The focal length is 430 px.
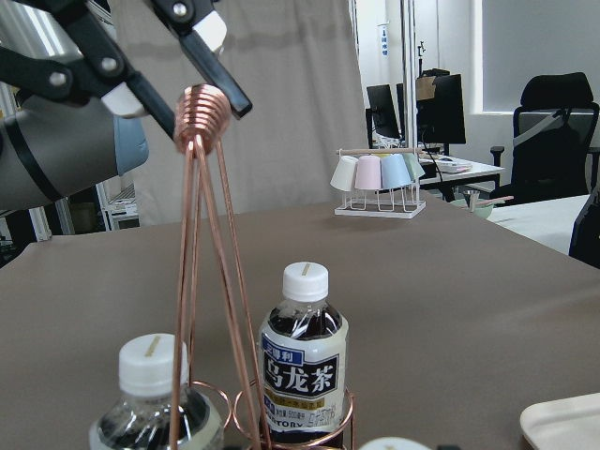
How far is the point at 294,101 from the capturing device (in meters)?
1.905

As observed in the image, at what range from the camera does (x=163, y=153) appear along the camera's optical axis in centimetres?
188.1

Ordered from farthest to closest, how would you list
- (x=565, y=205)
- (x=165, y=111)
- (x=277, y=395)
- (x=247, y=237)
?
(x=565, y=205) > (x=247, y=237) > (x=277, y=395) > (x=165, y=111)

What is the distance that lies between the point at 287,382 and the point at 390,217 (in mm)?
907

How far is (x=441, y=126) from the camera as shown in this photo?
7.002 feet

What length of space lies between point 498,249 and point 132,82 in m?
0.812

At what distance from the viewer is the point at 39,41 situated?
0.343m

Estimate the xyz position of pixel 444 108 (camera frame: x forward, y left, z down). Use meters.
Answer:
(2.086, -0.691, -0.555)

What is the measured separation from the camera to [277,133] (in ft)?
6.318

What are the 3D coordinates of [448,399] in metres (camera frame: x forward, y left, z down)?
(0.466, -0.158, 0.189)

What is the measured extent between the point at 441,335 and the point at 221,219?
869 mm

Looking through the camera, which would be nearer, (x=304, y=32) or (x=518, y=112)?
(x=304, y=32)

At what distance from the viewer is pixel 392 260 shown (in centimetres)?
86.9

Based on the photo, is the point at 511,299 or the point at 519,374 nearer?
the point at 519,374

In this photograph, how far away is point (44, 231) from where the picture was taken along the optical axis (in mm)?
1280

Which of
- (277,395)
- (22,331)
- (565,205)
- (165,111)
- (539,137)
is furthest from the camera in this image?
(539,137)

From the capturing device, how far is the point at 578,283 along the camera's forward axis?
68.8cm

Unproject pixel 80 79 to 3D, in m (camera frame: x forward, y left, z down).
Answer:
(0.206, 0.105, -0.069)

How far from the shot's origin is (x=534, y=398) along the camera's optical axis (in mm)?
452

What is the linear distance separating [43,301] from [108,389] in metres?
0.402

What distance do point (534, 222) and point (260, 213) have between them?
2.738 ft

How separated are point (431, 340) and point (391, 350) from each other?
58mm

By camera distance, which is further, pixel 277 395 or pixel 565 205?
pixel 565 205
